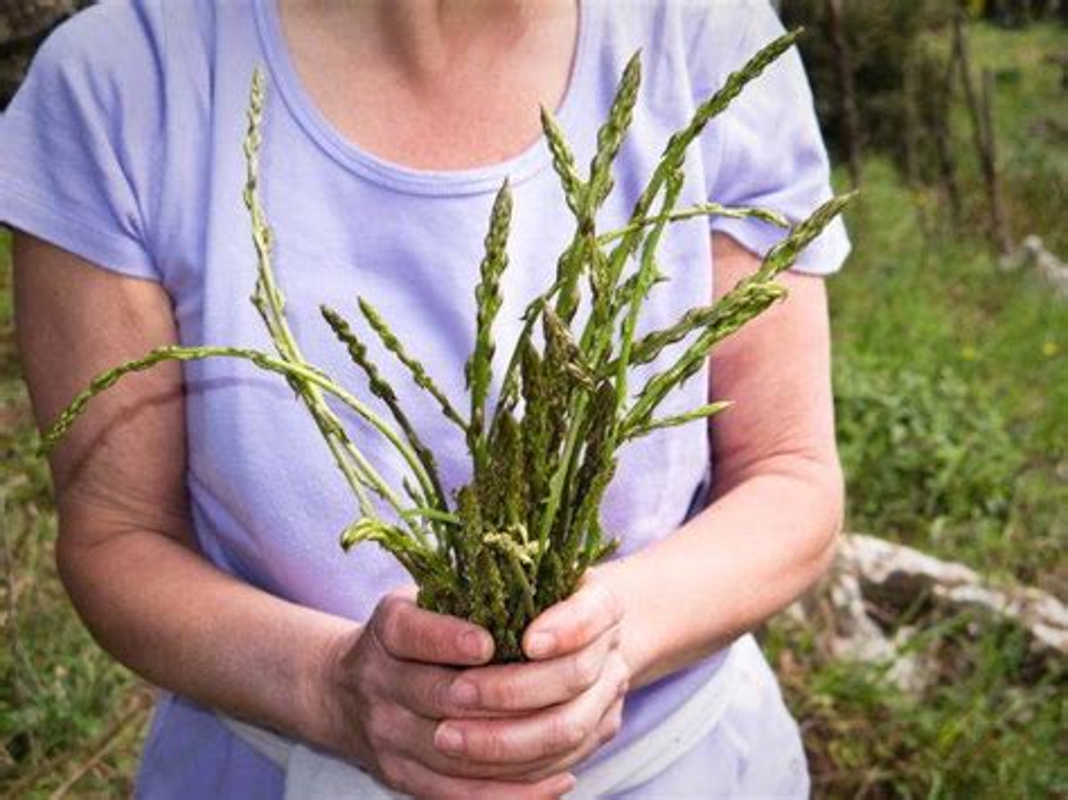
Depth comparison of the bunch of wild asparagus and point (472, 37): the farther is point (472, 37).
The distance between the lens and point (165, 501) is 117.3 cm.
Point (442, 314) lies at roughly 114.4 cm from the camera.
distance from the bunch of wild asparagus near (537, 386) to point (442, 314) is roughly 24.9 cm
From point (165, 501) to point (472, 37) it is 30.7 cm.
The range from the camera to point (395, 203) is 114.0 cm.
